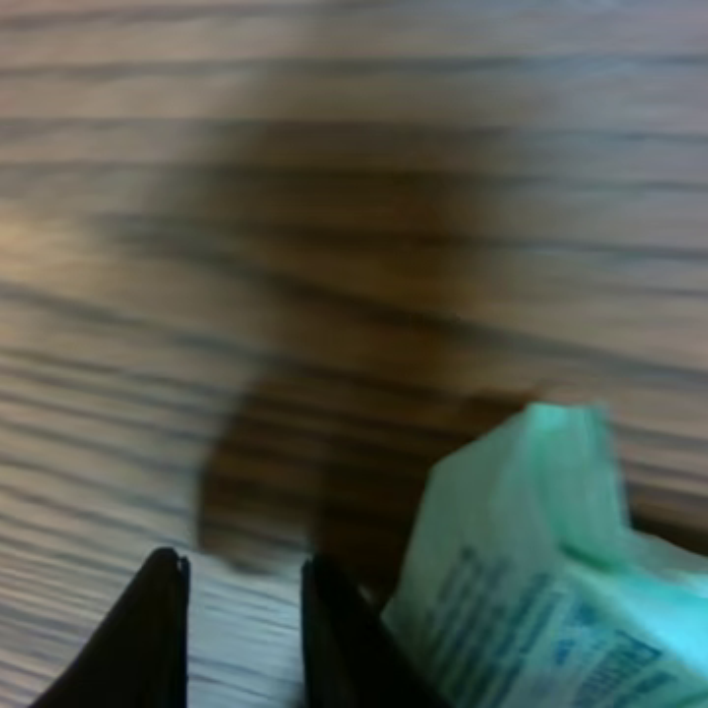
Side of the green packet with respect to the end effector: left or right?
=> right
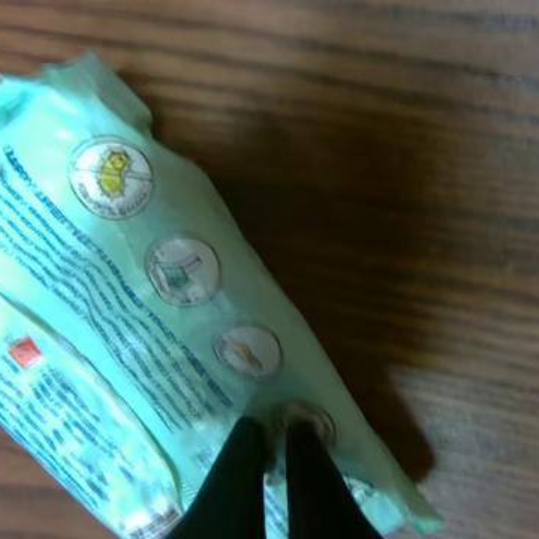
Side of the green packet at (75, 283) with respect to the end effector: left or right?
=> left
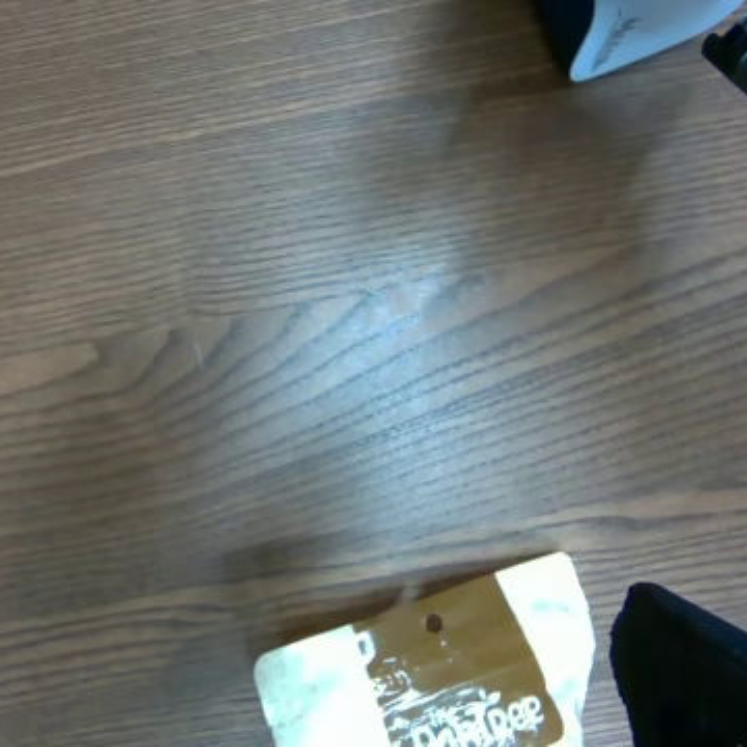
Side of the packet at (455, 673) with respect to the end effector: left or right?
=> right
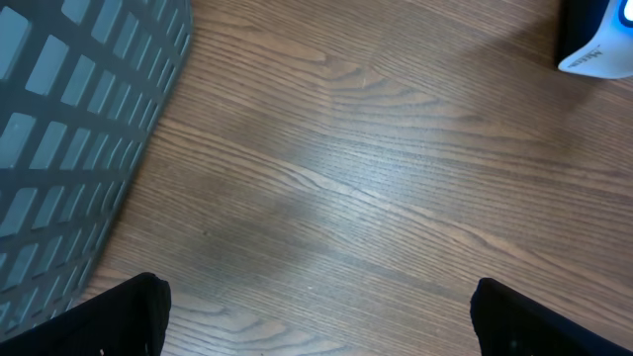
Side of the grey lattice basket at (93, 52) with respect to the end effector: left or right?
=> left
